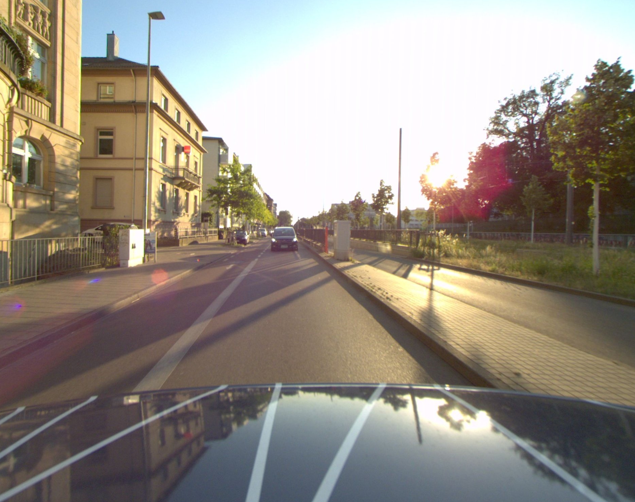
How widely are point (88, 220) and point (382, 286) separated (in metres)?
21.4

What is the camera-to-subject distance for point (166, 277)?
30.7 ft

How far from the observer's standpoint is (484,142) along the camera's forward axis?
62275mm

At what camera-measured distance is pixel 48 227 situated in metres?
11.0

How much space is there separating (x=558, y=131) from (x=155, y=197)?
854 inches

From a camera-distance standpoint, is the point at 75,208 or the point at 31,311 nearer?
the point at 31,311

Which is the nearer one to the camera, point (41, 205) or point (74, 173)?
point (41, 205)

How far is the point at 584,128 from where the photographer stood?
9.73 metres

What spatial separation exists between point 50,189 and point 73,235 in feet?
7.43

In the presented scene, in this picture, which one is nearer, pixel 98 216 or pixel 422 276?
pixel 422 276

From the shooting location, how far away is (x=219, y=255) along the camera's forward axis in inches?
683

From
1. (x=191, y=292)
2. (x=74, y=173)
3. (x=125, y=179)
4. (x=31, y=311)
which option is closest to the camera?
(x=31, y=311)

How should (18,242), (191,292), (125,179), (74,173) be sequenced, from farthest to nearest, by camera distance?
(125,179), (74,173), (18,242), (191,292)

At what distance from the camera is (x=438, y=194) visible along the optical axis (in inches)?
773

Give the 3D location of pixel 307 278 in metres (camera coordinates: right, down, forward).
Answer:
(-0.41, 0.85, 10.01)

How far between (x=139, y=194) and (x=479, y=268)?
2066cm

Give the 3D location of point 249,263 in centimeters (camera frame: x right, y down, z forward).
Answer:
(-328, 57, 1423)

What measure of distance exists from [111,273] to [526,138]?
61.1m

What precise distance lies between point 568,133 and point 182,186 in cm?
2504

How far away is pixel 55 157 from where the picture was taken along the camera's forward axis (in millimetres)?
11232

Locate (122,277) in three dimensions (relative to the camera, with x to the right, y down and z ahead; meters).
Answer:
(-6.07, 0.84, 8.89)

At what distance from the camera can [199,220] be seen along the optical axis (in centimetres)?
3214

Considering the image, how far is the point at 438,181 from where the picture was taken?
64.6 feet
